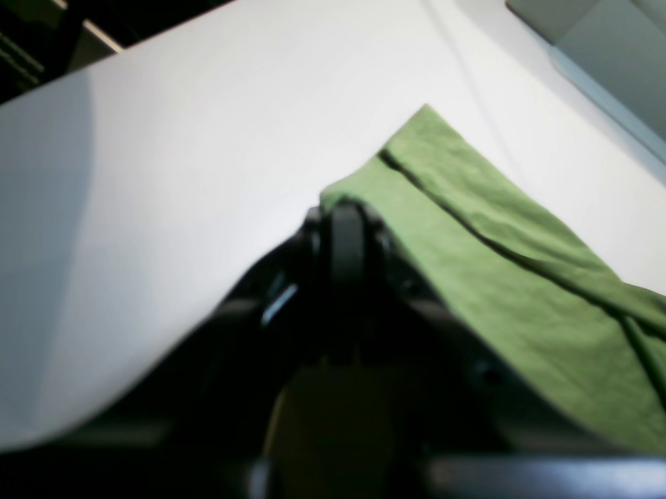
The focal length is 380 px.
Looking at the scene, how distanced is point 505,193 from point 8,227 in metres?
0.383

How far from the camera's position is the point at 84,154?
252 mm

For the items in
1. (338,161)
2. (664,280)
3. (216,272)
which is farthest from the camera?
(664,280)

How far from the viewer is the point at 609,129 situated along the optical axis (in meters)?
0.570

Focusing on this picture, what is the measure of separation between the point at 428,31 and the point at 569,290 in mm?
377

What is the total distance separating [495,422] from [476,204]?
0.330 meters

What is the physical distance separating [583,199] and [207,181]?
0.431 m

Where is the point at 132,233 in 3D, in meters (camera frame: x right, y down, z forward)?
(-0.127, -0.010, 0.239)

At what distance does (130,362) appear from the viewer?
20.5 centimetres

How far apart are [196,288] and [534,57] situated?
623mm

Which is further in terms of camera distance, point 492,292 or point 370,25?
point 370,25

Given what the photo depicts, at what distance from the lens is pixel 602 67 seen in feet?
1.971

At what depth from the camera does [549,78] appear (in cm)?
57.0

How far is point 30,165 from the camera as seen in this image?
0.772 feet

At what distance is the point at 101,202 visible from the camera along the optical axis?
9.46 inches

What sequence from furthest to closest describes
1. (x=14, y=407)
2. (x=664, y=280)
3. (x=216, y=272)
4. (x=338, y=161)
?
1. (x=664, y=280)
2. (x=338, y=161)
3. (x=216, y=272)
4. (x=14, y=407)

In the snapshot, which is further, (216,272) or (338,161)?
(338,161)

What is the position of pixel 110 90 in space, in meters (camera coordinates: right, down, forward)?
(-0.166, -0.119, 0.282)

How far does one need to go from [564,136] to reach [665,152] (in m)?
0.250

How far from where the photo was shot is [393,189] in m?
0.338

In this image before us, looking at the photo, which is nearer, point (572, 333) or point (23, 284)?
point (23, 284)

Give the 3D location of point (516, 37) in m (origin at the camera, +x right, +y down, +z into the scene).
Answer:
(0.293, -0.339, 0.600)

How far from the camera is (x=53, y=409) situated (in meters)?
0.183
